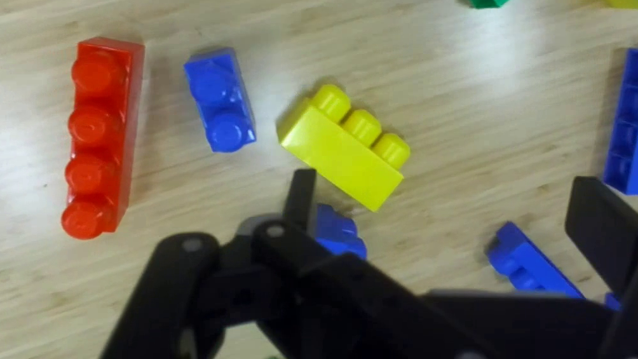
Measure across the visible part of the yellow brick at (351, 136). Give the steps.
Actual size ≈ 6.0 cm
Edge pixels: (320, 174), (370, 114)
Size in pixels = √((370 - 320)² + (174 - 114)²) = 78 px
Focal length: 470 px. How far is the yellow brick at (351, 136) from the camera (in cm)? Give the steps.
Distance from the camera = focal length × actual size / size in pixels = 470 × 6.0 / 78 = 36.2 cm
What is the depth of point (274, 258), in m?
0.10
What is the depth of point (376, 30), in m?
0.36
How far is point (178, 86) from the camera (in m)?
0.34
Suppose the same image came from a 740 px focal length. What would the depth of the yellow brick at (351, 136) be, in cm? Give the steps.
Distance from the camera = focal length × actual size / size in pixels = 740 × 6.0 / 78 = 56.9 cm
